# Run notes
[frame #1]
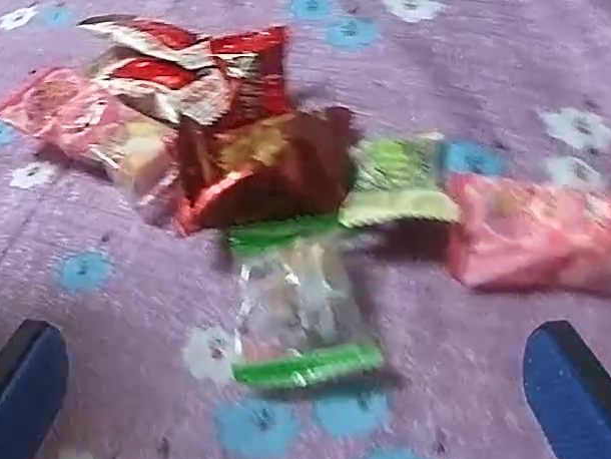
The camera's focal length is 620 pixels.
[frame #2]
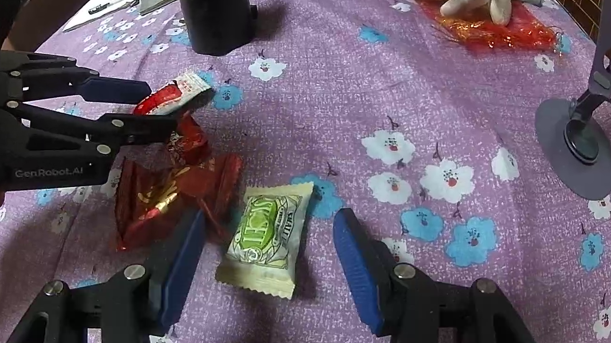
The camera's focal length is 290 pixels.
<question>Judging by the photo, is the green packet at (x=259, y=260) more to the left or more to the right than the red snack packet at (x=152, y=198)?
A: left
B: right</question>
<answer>B</answer>
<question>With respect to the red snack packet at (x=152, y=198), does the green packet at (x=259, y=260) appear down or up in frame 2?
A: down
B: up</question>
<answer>A</answer>
